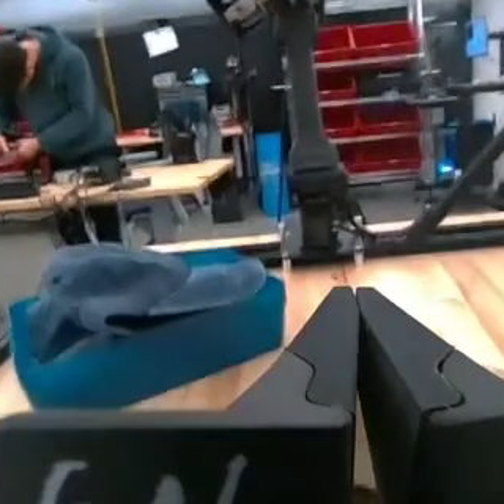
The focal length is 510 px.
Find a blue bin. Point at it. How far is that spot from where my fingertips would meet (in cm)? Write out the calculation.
Where the fingertips would meet: at (357, 314), depth ~ 11.0 cm
Blue bin: at (133, 367), depth ~ 44.8 cm
Forward = object depth - fingertip depth = 44.8 - 11.0 = 33.8 cm
Right of the fingertips ~ -16.6 cm
Down from the fingertips ~ 10.6 cm
Total distance = sqrt(forward**2 + right**2 + down**2) = sqrt(33.8**2 + (-16.6)**2 + 10.6**2) = 39.1 cm
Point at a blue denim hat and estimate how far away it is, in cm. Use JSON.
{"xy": [114, 285], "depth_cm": 45.7}
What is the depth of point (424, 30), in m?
4.66
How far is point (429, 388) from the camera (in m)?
0.06
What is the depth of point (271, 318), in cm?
52.4
